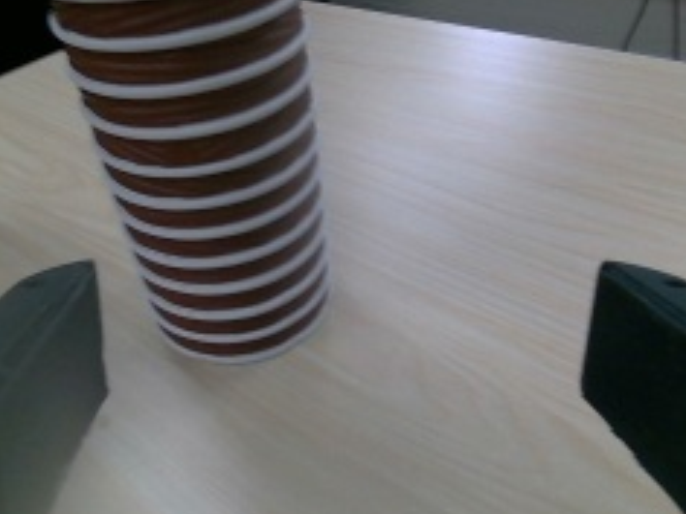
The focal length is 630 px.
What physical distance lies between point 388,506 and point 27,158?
1.164 feet

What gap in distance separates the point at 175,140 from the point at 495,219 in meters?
0.196

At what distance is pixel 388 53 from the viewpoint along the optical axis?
0.527 meters

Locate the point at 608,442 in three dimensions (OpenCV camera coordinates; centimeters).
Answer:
(9.5, 6.7, 23.7)

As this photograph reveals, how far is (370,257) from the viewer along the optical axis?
32.6 cm

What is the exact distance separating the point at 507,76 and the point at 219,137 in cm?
32.7

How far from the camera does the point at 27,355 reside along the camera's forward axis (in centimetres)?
7.1

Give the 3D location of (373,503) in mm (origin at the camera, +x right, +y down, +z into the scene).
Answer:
(10, 86, 221)

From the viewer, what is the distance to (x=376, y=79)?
1.606 feet

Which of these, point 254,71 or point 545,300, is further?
point 545,300

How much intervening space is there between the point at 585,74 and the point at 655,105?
0.062m

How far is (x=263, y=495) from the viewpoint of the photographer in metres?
0.225

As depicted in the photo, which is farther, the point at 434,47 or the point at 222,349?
the point at 434,47

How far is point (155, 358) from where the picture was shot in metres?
0.278

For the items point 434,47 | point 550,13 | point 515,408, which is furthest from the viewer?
point 550,13

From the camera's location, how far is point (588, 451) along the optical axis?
234 mm

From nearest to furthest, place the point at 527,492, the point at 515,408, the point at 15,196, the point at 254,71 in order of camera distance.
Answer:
the point at 254,71 < the point at 527,492 < the point at 515,408 < the point at 15,196

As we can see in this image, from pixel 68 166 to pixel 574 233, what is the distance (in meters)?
0.320

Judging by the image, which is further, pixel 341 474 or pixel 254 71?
pixel 341 474

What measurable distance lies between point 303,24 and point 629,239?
20.2cm

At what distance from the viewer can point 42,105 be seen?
49.6 cm

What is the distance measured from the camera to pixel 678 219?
337 mm

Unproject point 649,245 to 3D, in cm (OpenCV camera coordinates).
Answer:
(14.9, -0.6, 32.3)
